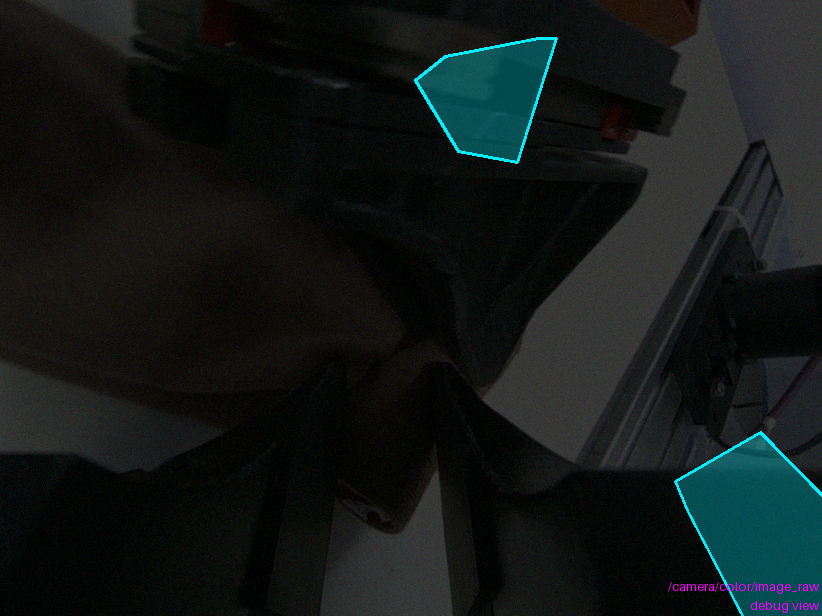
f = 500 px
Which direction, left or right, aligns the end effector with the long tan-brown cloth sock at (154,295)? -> left
